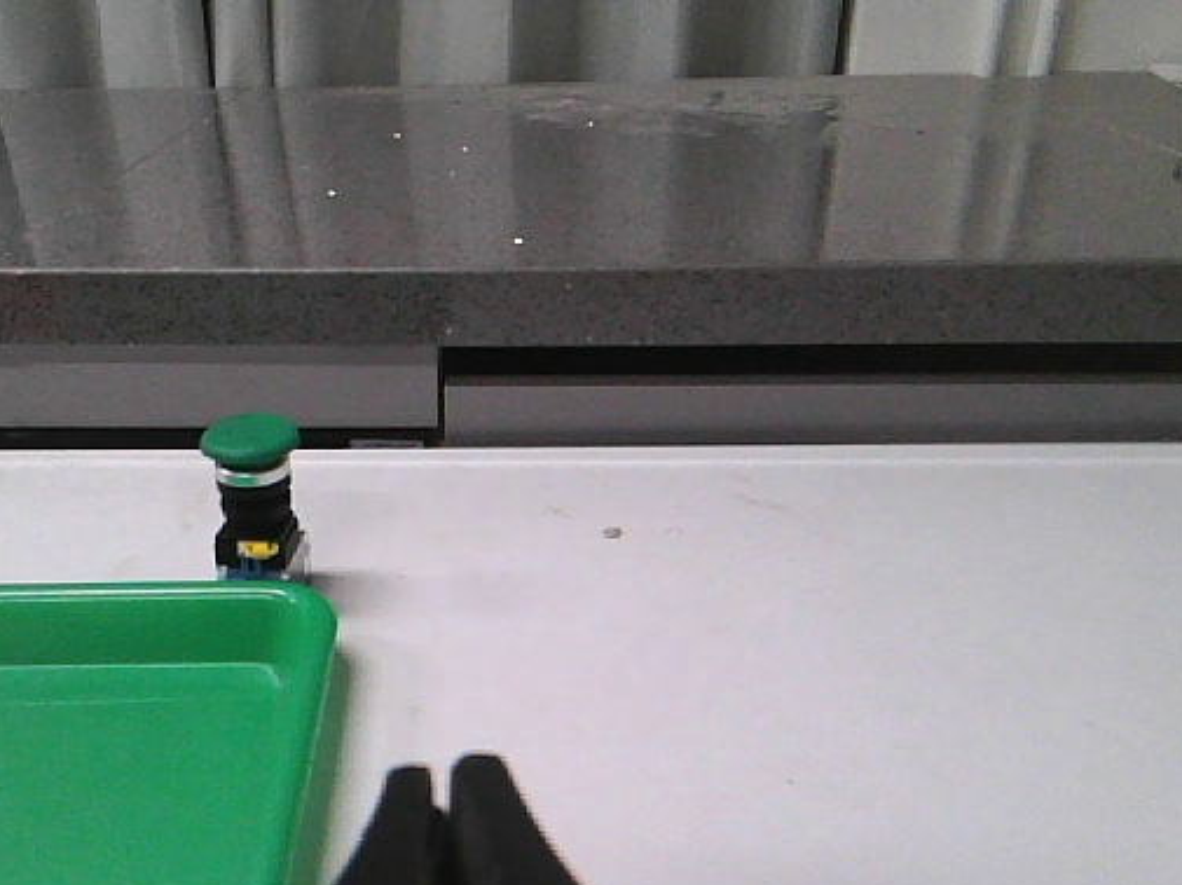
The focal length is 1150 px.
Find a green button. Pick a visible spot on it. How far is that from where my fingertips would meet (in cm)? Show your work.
Where the fingertips would meet: at (466, 851), depth ≈ 11.7 cm
Green button: at (249, 443), depth ≈ 43.6 cm
Forward = object depth − fingertip depth = 43.6 − 11.7 = 31.9 cm
Right of the fingertips ≈ -7.4 cm
Down from the fingertips ≈ -6.6 cm
Straight-line distance = √(forward² + right² + down²) = √(31.9² + (-7.4)² + (-6.6)²) = 33.4 cm
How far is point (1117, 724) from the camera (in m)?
0.401
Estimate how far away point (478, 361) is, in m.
0.599
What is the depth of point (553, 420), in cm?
60.8
